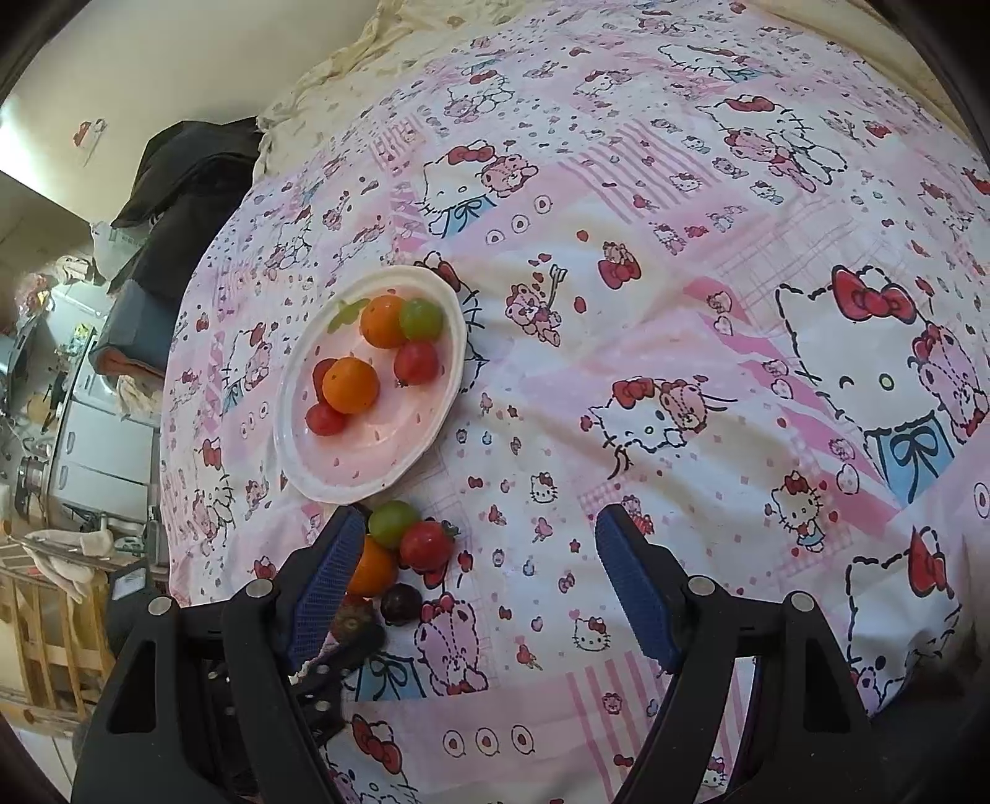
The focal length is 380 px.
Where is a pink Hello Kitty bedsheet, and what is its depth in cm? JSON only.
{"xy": [713, 252], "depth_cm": 17.5}
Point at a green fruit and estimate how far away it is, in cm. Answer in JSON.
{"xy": [390, 520], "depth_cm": 22.7}
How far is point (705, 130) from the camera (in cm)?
19.3
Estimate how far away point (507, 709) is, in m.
0.152
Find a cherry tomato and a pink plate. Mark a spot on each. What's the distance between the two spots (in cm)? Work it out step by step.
Cherry tomato: at (417, 364), depth ≈ 26.1 cm
Pink plate: at (345, 467), depth ≈ 28.3 cm
Difference across the image ≈ 9.8 cm
Depth difference = 28.3 - 26.1 = 2.2 cm
Distance = √(difference across the image² + depth difference²) = √(9.8² + 2.2²) = 10.0 cm
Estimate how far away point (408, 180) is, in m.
0.361
